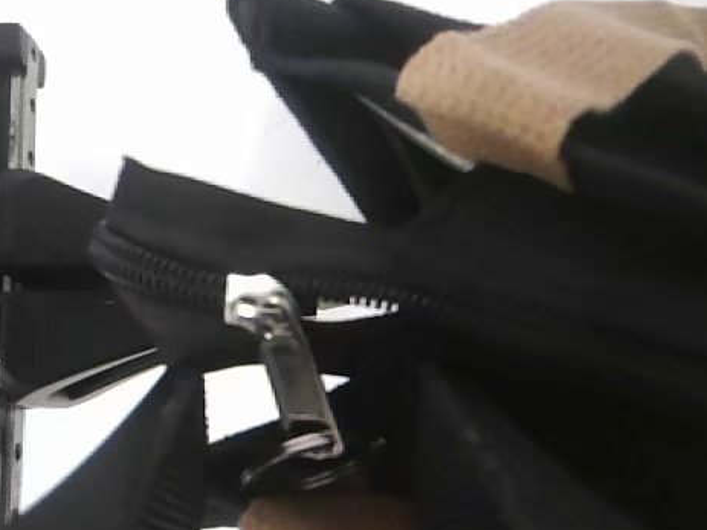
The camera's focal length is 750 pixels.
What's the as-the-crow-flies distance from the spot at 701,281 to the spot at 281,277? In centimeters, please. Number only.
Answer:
5.8
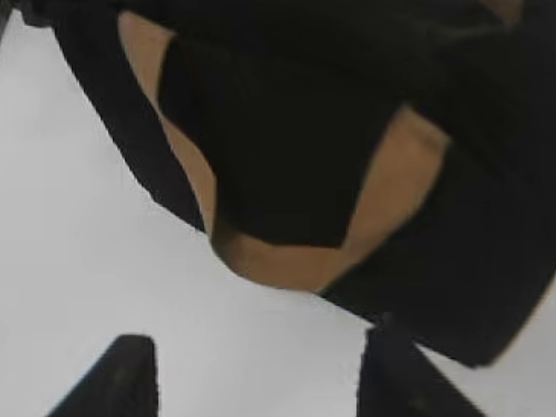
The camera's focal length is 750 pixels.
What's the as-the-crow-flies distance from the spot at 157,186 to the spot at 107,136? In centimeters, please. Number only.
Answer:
8.4
